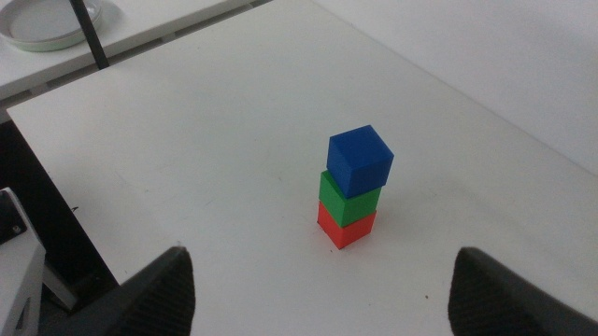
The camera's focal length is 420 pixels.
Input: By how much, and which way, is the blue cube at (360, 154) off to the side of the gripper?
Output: right: 53 mm
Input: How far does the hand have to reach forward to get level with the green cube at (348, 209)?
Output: ~323 mm
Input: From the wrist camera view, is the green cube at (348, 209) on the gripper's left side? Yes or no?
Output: no
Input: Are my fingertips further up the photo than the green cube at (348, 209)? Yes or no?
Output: no
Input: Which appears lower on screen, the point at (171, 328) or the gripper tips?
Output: the point at (171, 328)
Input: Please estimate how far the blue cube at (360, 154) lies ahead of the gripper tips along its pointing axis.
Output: ~302 mm
